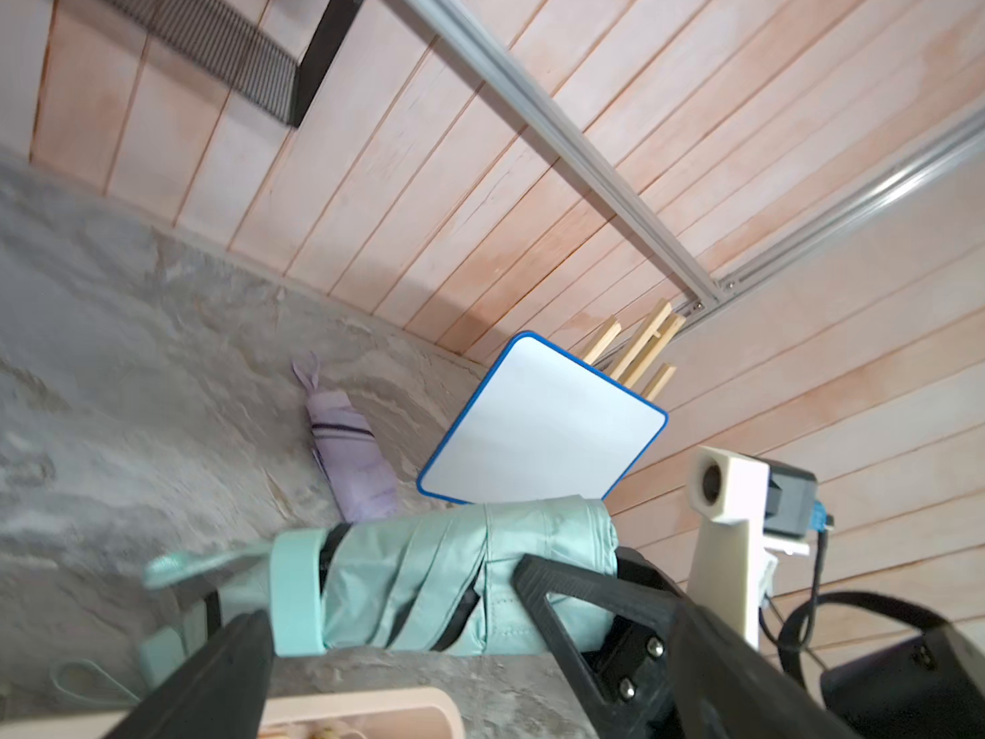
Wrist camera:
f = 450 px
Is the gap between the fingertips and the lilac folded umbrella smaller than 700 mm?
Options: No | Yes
Yes
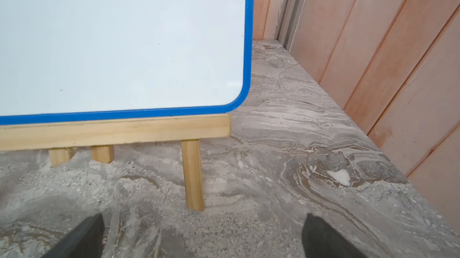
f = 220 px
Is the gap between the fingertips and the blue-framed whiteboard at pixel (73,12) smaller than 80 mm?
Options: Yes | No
No
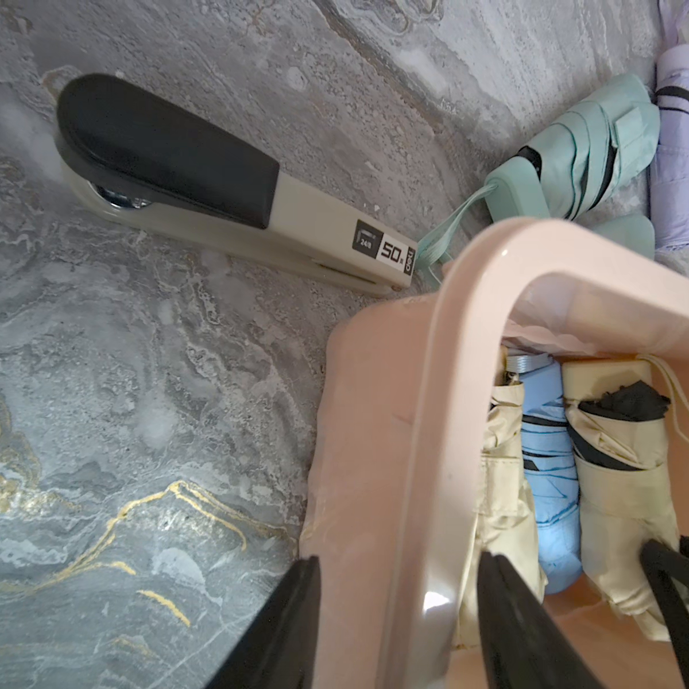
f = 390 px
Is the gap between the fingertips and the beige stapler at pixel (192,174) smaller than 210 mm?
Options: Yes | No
Yes
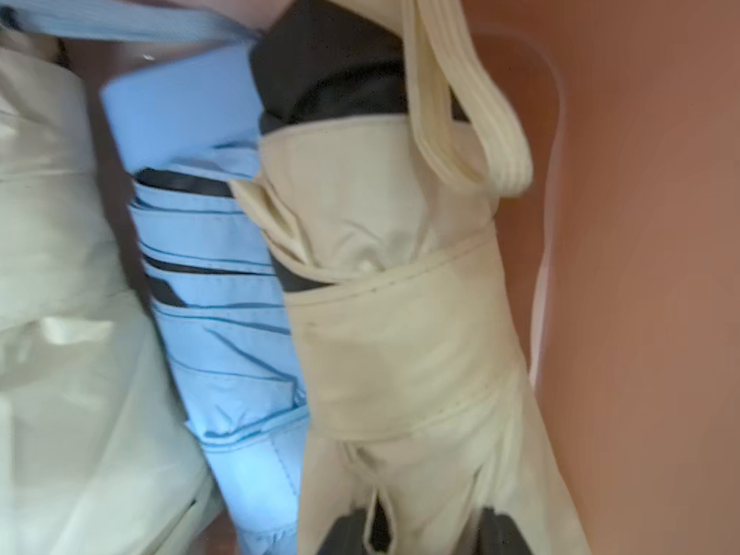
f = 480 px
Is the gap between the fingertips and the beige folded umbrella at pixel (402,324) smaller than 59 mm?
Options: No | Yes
Yes
